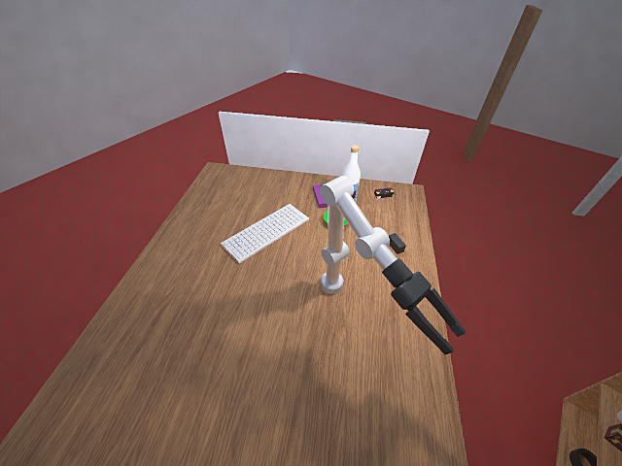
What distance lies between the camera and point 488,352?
5.988 feet

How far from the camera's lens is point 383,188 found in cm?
140.9

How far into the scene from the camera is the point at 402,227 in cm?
126.8

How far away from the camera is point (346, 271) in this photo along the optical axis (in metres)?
1.104

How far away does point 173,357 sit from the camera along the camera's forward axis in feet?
2.876

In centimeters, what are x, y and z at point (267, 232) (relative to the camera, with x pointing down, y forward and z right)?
(-0.2, 121.4, -17.7)

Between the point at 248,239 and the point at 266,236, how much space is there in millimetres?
74

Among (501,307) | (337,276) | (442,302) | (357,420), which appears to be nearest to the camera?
(442,302)

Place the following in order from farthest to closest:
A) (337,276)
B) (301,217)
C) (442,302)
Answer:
(301,217) → (337,276) → (442,302)

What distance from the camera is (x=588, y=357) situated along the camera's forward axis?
5.947ft

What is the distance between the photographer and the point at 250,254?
3.728ft

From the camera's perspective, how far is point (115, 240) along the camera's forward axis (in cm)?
242.5

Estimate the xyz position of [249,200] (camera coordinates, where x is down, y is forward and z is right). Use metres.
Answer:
(-0.151, 1.378, -0.287)

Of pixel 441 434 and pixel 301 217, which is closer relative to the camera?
pixel 441 434

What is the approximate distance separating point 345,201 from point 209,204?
82.3 centimetres

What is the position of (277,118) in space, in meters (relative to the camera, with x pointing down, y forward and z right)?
(-0.630, 1.633, -0.185)

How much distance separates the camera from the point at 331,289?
101.2 centimetres

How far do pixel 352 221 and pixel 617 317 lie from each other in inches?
94.88

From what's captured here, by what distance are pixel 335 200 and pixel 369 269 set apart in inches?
18.06

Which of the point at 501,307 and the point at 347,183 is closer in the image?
the point at 347,183

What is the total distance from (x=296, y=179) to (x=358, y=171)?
0.399 meters

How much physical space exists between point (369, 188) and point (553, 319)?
5.401 ft
